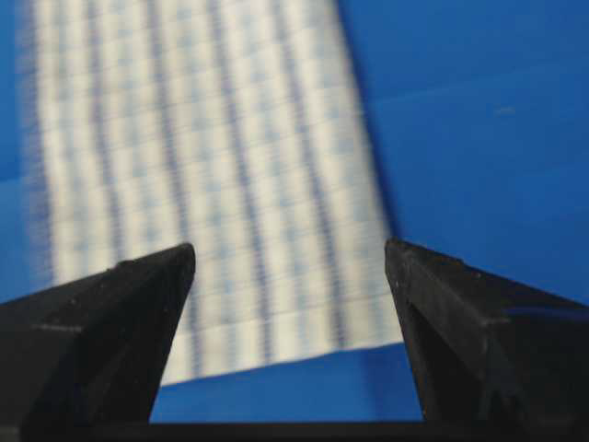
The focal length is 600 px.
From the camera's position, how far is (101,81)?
25.4cm

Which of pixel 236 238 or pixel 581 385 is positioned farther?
pixel 236 238

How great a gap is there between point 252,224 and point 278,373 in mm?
57

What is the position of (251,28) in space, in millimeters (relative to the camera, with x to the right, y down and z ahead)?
(-16, -84, 249)

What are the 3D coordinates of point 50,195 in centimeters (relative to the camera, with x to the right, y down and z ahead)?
(-9.9, -1.4, 24.6)

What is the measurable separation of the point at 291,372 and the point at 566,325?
0.138 metres

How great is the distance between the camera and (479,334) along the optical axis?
90 millimetres

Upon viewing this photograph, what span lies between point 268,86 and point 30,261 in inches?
4.68

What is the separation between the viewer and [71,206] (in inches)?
9.57

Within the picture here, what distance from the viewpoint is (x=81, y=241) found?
0.239 meters

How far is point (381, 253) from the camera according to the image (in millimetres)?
220

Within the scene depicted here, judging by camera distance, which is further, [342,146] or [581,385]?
[342,146]

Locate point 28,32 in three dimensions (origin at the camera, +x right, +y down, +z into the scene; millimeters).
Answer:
(-117, -87, 265)

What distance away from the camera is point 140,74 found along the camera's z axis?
0.252 meters

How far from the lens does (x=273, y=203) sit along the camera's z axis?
0.230m

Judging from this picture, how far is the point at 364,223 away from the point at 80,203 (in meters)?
0.115

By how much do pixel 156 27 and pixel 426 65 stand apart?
0.114 metres

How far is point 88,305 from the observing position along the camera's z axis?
0.096 metres

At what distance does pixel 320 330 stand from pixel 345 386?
21 millimetres

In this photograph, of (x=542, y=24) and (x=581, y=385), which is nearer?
(x=581, y=385)

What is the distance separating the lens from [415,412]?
206 mm
